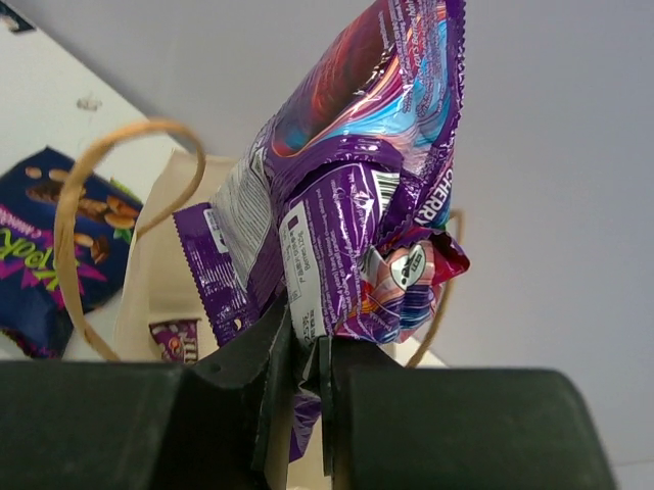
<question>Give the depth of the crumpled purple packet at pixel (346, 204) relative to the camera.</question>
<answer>4.2 in</answer>
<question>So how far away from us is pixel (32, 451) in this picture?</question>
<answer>1.2 in</answer>
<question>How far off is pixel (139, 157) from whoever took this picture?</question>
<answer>21.6 in</answer>
